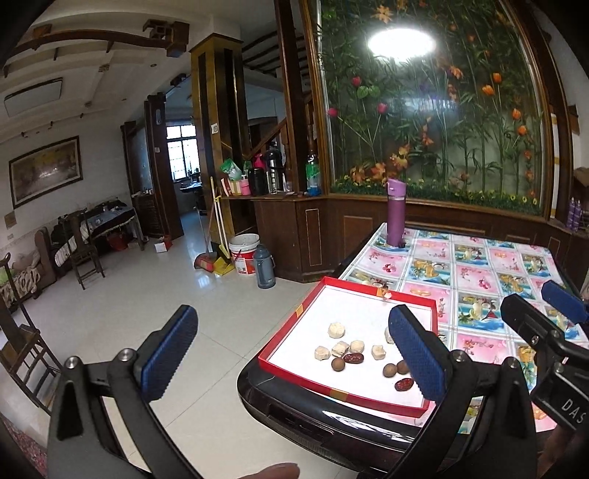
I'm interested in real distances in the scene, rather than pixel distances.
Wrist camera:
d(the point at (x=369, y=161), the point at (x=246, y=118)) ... 1.42 metres
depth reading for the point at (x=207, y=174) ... 2.15 metres
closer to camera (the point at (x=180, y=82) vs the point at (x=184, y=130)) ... the point at (x=180, y=82)
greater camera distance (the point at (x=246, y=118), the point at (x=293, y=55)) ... the point at (x=246, y=118)
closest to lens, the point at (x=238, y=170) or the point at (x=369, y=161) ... the point at (x=369, y=161)
